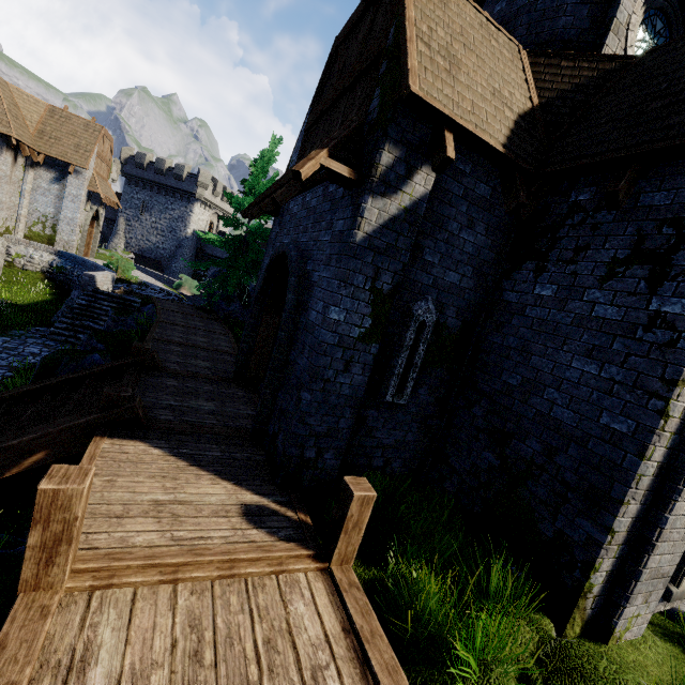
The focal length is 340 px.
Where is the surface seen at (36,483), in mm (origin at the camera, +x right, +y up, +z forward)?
(-5008, -2307, 5613)

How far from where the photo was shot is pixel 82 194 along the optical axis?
22.2 m

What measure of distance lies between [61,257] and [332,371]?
23.9m

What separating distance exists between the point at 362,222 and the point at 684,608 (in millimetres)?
7942

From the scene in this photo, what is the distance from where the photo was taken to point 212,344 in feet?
41.5

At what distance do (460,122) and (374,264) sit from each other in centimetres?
218

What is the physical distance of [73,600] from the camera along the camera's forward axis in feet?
10.1

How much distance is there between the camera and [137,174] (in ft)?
137

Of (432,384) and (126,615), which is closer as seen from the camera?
(126,615)

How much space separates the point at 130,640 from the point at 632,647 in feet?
19.6

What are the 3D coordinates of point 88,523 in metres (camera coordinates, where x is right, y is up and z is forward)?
(-2.78, -1.98, 3.74)

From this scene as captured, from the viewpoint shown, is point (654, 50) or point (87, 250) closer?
point (654, 50)

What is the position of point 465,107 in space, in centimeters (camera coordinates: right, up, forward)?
(177, 339, 495)

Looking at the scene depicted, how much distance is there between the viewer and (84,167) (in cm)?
2162

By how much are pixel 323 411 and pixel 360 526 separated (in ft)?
5.59

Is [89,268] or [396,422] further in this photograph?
[89,268]

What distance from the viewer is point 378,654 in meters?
3.37

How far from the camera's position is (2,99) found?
720 inches

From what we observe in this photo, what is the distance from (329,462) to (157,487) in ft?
8.16

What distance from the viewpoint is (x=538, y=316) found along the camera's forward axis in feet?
17.7

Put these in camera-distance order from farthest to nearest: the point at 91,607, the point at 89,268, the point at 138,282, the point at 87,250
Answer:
1. the point at 87,250
2. the point at 138,282
3. the point at 89,268
4. the point at 91,607

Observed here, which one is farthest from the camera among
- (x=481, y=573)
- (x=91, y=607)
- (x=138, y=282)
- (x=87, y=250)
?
(x=87, y=250)

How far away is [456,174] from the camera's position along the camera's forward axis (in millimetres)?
5457
